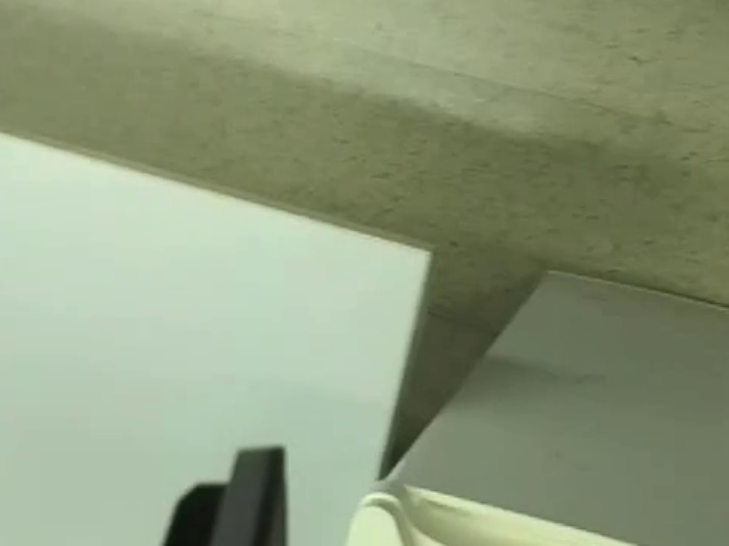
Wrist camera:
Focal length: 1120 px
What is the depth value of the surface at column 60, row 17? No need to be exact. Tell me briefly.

Maybe 1.7 m.

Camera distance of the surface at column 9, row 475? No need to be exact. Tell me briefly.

0.9 m.

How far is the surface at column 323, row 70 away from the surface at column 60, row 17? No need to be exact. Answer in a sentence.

It comes to 0.4 m.

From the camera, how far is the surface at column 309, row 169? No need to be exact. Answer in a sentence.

That's 1.6 m.

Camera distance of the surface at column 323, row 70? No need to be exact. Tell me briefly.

Approximately 1.5 m.

